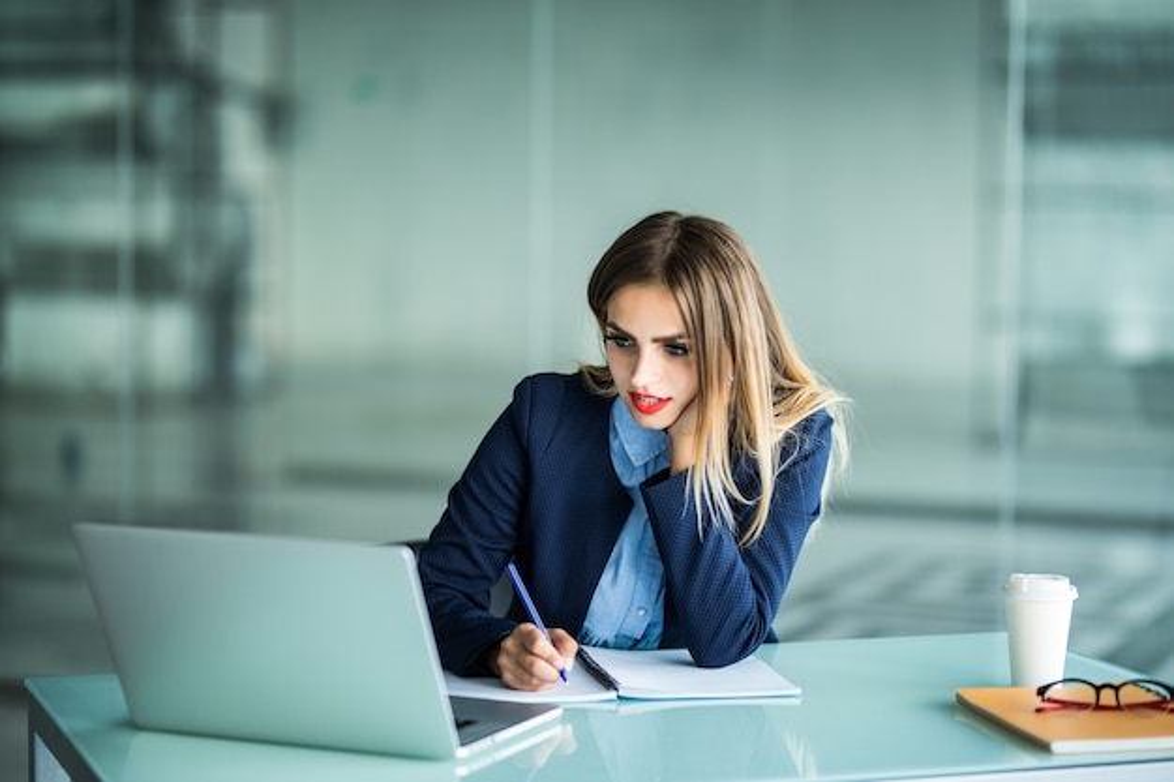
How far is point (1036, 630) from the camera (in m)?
2.666
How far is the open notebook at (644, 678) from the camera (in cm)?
266.5
